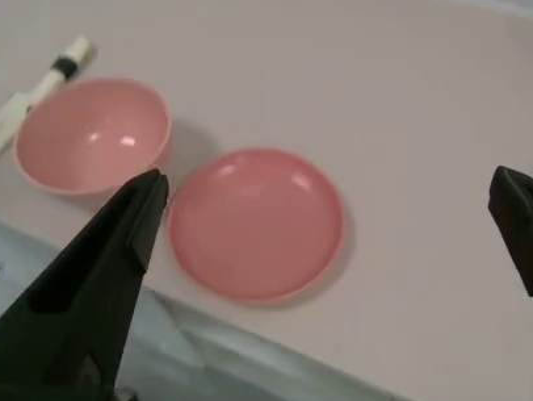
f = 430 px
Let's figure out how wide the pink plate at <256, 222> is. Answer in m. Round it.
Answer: 0.17
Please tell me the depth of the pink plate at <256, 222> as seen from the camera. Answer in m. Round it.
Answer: 0.44
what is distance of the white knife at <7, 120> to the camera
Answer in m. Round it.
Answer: 0.50
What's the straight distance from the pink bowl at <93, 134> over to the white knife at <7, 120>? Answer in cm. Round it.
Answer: 12
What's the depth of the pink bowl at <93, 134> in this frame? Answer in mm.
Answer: 473
